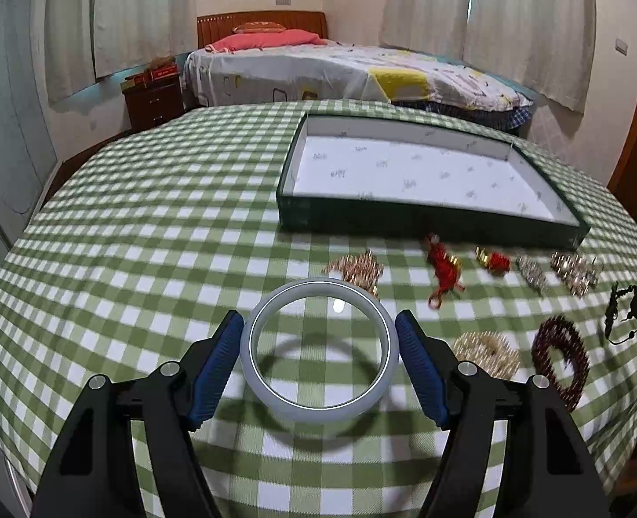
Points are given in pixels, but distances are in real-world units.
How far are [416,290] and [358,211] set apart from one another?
2.74 inches

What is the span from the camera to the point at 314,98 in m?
0.68

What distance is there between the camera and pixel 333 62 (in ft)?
1.88

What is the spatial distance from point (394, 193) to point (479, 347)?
0.17 metres

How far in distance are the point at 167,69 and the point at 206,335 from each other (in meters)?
2.18

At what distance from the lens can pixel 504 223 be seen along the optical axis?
0.19 m

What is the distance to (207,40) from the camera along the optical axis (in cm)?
158.2

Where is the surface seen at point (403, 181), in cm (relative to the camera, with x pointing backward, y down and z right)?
(-26.8, -8.1, 9.0)

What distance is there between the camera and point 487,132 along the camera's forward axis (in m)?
0.51

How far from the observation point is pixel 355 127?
0.34 m

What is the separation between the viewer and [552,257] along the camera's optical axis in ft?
0.63

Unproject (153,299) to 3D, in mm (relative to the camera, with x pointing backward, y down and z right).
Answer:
(-163, 30, -115)

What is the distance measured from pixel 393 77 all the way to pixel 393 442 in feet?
2.31

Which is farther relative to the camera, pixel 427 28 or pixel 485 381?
pixel 427 28

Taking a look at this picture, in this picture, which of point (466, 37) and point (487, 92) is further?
point (466, 37)

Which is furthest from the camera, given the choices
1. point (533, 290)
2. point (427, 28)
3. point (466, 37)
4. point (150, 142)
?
point (427, 28)

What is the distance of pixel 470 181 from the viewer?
281 mm
